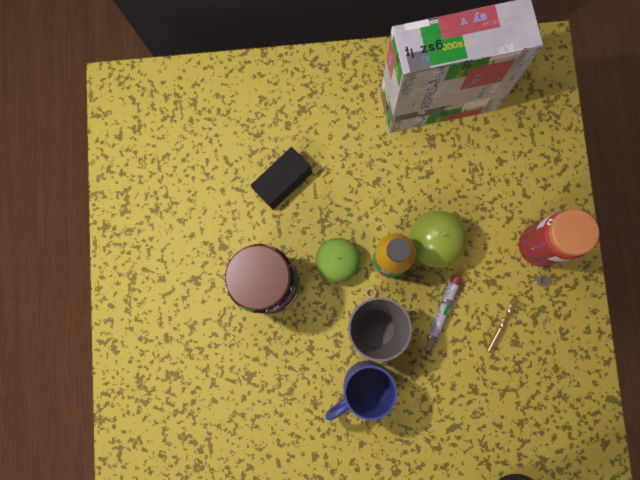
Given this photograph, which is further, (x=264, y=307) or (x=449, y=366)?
(x=449, y=366)

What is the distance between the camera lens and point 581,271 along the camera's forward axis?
869 mm

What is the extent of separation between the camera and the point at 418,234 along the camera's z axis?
32.35 inches

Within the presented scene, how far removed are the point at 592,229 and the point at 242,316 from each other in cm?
49.6

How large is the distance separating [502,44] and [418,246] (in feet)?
0.929

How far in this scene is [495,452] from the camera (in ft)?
2.757

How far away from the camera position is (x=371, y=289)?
0.872m

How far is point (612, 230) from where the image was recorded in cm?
162.9

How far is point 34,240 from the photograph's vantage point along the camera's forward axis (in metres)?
1.691

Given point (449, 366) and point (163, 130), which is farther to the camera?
point (163, 130)

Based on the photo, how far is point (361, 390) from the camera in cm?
85.5

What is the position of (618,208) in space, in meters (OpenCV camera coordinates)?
(0.830, -0.088, 1.636)

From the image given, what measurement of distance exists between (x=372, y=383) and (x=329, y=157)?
34.5cm

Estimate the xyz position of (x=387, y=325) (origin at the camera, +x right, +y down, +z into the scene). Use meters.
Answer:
(0.099, 0.126, 0.866)

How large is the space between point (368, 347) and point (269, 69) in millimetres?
457

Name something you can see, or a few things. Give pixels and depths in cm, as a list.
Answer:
- mug (366,392): 85.5 cm

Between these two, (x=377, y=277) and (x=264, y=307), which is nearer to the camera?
(x=264, y=307)

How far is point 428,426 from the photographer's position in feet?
2.785
